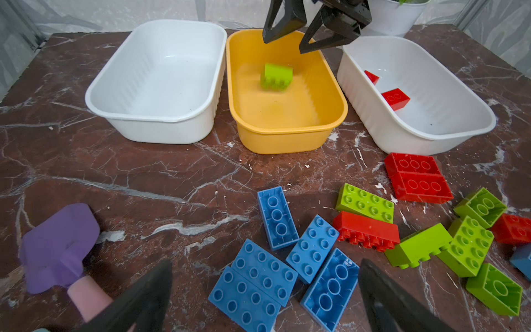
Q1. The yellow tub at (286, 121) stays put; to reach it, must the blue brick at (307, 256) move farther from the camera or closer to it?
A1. Farther.

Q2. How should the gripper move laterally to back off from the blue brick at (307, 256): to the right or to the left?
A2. Left.

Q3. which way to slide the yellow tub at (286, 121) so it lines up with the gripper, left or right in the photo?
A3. Left.

